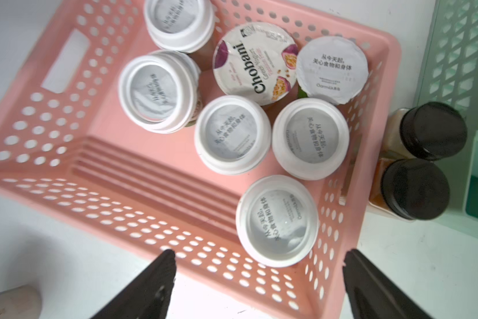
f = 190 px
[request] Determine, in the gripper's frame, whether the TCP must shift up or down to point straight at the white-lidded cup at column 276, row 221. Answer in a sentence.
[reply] It's down in the gripper's frame.
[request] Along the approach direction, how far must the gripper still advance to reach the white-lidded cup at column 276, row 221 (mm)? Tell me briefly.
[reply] Around 58 mm to go.
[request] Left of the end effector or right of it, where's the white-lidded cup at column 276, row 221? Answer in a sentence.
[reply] That's right.
